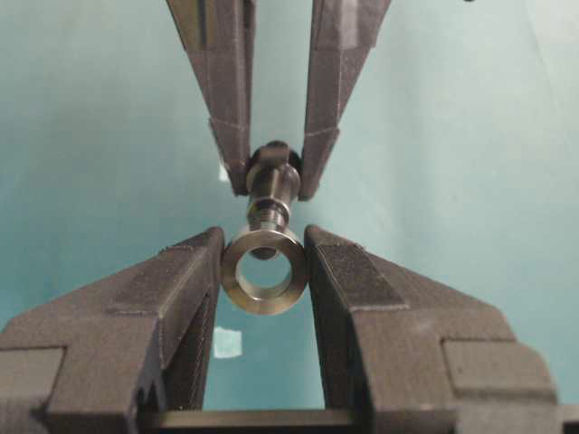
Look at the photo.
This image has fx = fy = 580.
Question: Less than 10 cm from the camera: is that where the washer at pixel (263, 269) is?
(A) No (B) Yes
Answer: (A) No

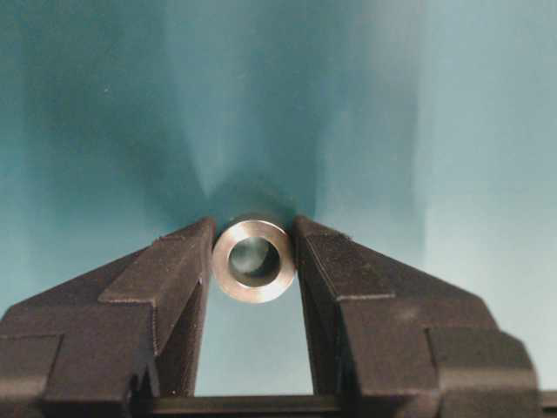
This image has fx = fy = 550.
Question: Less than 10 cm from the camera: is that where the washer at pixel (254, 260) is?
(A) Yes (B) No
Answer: (B) No

